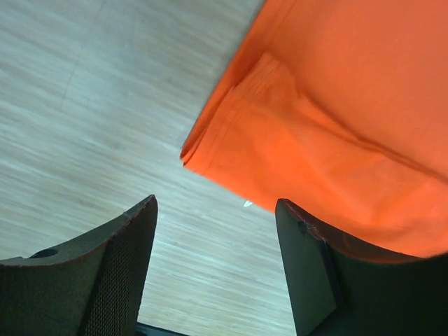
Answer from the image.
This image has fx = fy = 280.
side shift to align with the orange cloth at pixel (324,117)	0.08 m right.
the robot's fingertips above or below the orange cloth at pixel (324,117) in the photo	Below.
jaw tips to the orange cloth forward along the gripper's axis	0.09 m.
